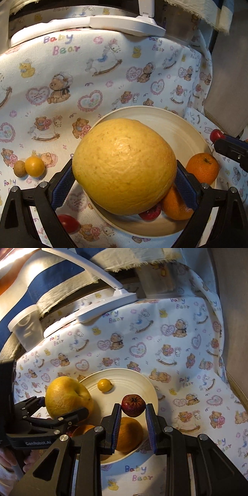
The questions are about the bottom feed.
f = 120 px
* **viewer distance to pixel (x=159, y=363):** 9 in
* **measured distance pixel (x=183, y=413) to pixel (x=165, y=379):** 3 in
* **estimated depth of pixel (x=84, y=405):** 7 in
* **sensor-to-small dark-red fruit at (x=133, y=405) distance:** 5 in
* **pixel (x=183, y=413) distance from lens:** 7 in
* **pixel (x=179, y=351) camera range:** 8 in
* **which nearer pixel (x=107, y=409) vs pixel (x=165, y=379):** pixel (x=107, y=409)
* **pixel (x=174, y=383) distance from lens:** 9 in
